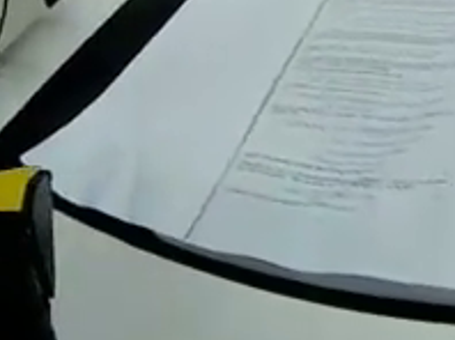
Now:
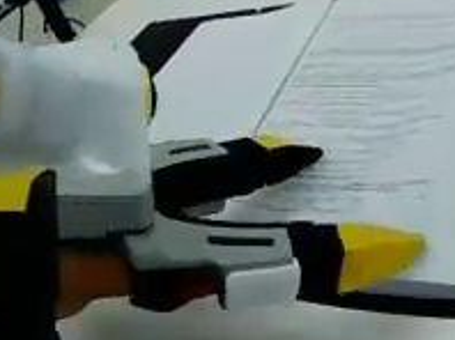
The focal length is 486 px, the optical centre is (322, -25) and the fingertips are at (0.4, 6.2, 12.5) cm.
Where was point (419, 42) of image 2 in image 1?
[430, 31]
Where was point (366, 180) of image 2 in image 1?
[378, 176]
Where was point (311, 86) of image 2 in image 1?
[316, 69]
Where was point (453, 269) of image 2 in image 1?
out of view
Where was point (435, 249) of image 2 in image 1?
[451, 253]
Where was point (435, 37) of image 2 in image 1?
[447, 27]
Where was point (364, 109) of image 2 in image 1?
[373, 98]
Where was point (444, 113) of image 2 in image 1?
out of view
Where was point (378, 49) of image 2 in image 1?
[387, 35]
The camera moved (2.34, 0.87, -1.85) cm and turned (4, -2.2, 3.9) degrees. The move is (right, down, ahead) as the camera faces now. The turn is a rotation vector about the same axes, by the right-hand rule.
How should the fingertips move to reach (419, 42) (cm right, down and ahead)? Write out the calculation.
In image 1: (430, 31)
Lens distortion: small
Corrected for the turn = (430, 31) rotated by (-4, 2.2, -3.9) degrees = (456, 58)
Shift in x = 456 - 419 = 37 px
Pixels from centre = 456 - 322 = 134 px
Depth = (focal length * move right - pixels from centre * move ahead) / shift = (486 * 2.34 - 134 * (-1.85)) / 37 = (1137.24 - (-247.9)) / 37 = 1385.14 / 37 = 37.4 cm
Right of the camera = (x - centre x) * depth / focal length = (419 - 322) * 37.4 / 486 = 7.5 cm
Down from the camera = (y - centre y) * depth / focal length = (42 - (-25)) * 37.4 / 486 = 5.2 cm
From the fingertips = (right, down, depth) - fingertips = (7.5, 5.2, 37.4) - (0.4, 6.2, 12.5) = (7.1, -1.0, 24.9) cm
Between the fingers? no
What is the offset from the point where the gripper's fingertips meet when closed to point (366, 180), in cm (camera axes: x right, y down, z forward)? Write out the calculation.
In image 1: (378, 176)
Lens distortion: large, but it has little effect on this depth
Corrected for the turn = (378, 176) rotated by (-4, 2.2, -3.9) degrees = (414, 213)
Shift in x = 414 - 366 = 48 px
Pixels from centre = 414 - 322 = 92 px
Depth = (focal length * move right - pixels from centre * move ahead) / shift = (486 * 2.34 - 92 * (-1.85)) / 48 = (1137.24 - (-170.2)) / 48 = 1307.44 / 48 = 27.2 cm
Right of the camera: about 2.6 cm
Down from the camera: about 12.3 cm
From the fingertips = (right, down, depth) - fingertips = (2.6, 12.3, 27.2) - (0.4, 6.2, 12.5) = (2.2, 6.1, 14.7) cm
Between the fingers? no
